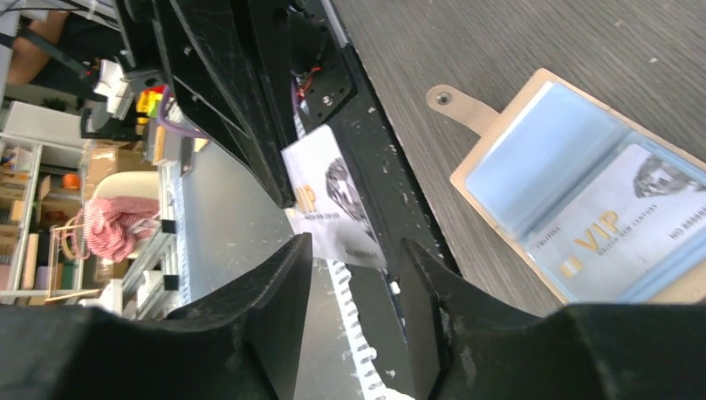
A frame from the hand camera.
Along the camera's viewing axis, the card holder @ 512,150 is 26.3 cm out.
Straight-line distance, the point at 49,212 to the card holder @ 512,150: 422.1 cm.
Looking at the point at 380,12 and the held card @ 325,195, the camera sits closer to the held card @ 325,195.
In camera coordinates, the point at 122,248 has a depth of 152.2 cm.
